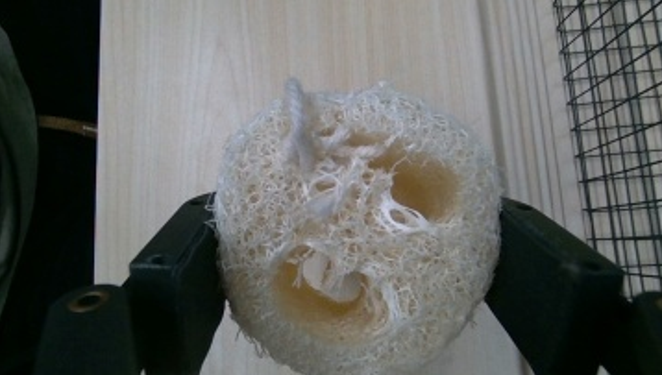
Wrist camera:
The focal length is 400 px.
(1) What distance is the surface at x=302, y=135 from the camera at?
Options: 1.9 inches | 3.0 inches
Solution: 3.0 inches
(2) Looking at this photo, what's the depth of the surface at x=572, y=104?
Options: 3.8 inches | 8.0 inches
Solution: 8.0 inches
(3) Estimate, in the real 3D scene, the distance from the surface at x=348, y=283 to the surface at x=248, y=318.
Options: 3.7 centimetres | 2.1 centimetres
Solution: 2.1 centimetres
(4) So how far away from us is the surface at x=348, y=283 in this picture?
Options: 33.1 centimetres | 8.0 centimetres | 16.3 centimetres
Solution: 8.0 centimetres
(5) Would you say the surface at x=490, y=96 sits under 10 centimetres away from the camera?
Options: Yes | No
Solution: No
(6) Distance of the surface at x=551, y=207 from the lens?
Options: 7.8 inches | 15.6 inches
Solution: 7.8 inches
